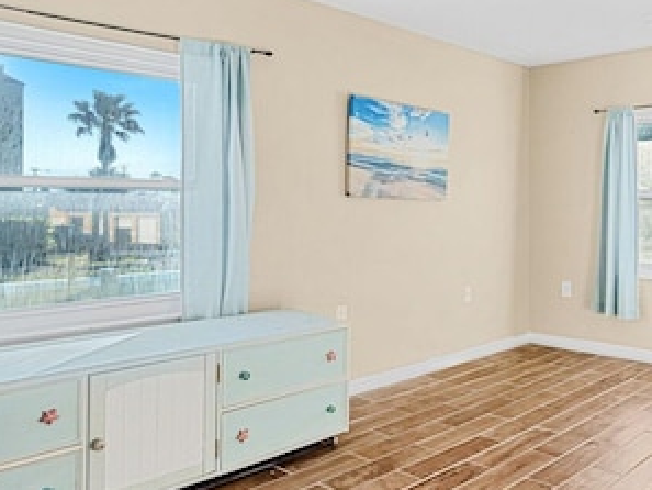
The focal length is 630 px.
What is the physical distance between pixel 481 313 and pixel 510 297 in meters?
0.43

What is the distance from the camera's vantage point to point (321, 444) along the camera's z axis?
3369mm

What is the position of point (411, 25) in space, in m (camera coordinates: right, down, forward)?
(0.62, -1.54, 4.31)

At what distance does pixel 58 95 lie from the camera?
3154 millimetres

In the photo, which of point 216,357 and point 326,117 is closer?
point 216,357

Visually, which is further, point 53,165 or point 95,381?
point 53,165

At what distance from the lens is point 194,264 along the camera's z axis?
346cm

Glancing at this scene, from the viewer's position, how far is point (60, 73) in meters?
3.15

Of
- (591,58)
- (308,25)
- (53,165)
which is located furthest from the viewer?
(591,58)

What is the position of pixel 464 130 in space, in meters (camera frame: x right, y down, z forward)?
(1.12, -0.91, 4.88)

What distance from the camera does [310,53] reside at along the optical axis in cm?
391

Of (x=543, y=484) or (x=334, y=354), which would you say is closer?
(x=543, y=484)

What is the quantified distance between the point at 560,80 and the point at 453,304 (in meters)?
2.20

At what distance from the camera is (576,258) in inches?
203

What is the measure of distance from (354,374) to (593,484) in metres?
1.81

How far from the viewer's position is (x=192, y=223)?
3448mm

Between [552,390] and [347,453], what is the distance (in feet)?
5.43

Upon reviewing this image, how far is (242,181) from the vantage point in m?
3.55

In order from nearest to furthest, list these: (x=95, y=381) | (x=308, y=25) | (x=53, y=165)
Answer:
(x=95, y=381)
(x=53, y=165)
(x=308, y=25)

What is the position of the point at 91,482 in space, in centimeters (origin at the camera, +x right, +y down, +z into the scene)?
(-84, 87, 260)

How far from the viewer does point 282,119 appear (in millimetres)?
3798

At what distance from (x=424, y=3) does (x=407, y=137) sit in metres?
0.96

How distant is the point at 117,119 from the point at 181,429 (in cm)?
154
